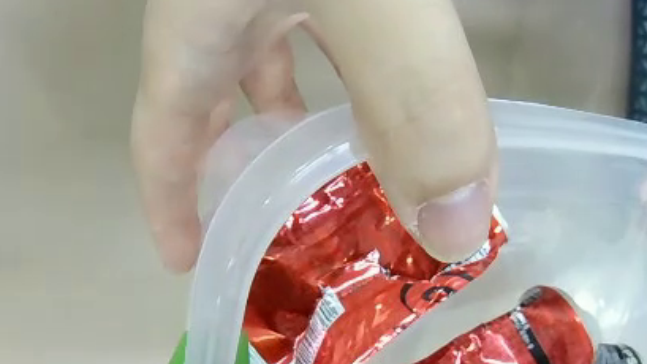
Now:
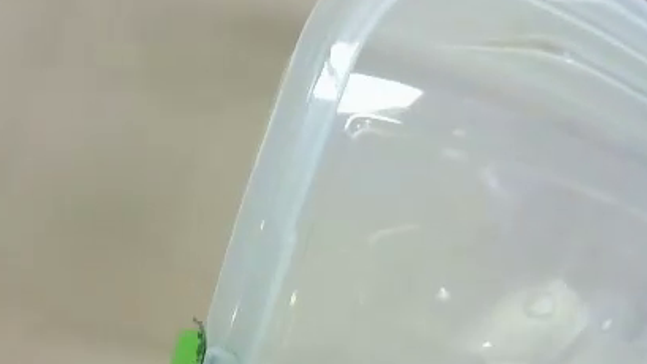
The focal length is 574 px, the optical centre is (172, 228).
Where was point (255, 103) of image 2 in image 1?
[146, 279]
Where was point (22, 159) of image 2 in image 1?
out of view
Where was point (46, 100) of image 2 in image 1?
out of view
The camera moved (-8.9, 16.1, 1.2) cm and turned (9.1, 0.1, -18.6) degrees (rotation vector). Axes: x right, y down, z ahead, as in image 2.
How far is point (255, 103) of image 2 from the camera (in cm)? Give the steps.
Same point in image 1: (146, 279)
Lens distortion: small
With the camera's turn undone = (146, 279) rotated by (-9.1, -0.1, 18.6) degrees = (114, 360)
Shift in y = 360 − 103 = 257 px
Pixels from centre = 360 − 228 = 132 px
Depth = (focal length × move down − pixels from centre × move ahead) ÷ shift = (574 × 16.1 − 132 × 1.2) ÷ 257 = (9241.4 − 158.4) ÷ 257 = 9083 ÷ 257 = 35.3 cm
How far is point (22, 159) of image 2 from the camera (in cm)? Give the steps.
Same point in image 1: out of view, so can't triangulate
Depth ≈ 34.7 cm
